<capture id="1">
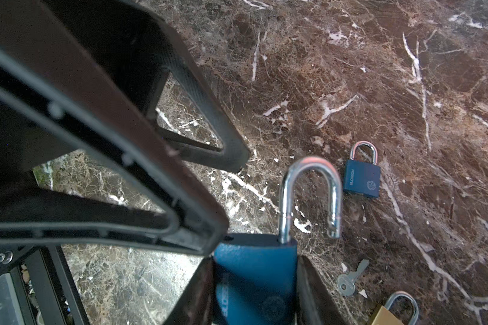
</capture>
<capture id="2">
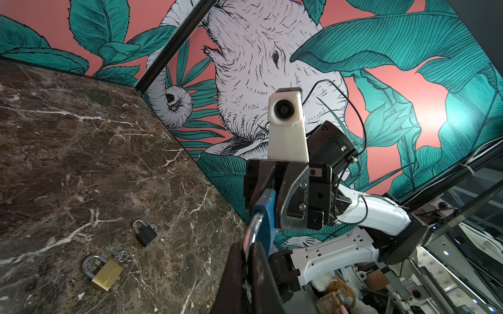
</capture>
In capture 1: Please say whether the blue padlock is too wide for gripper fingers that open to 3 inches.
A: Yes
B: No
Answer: B
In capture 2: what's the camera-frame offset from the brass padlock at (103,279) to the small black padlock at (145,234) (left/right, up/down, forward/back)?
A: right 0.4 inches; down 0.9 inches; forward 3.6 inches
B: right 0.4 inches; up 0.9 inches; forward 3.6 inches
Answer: B
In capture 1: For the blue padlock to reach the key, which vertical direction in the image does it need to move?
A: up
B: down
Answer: B
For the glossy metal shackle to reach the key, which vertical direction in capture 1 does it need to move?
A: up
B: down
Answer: B
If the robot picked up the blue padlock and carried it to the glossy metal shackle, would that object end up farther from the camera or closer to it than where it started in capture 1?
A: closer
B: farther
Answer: A
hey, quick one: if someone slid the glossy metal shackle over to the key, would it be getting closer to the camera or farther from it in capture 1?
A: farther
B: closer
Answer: A
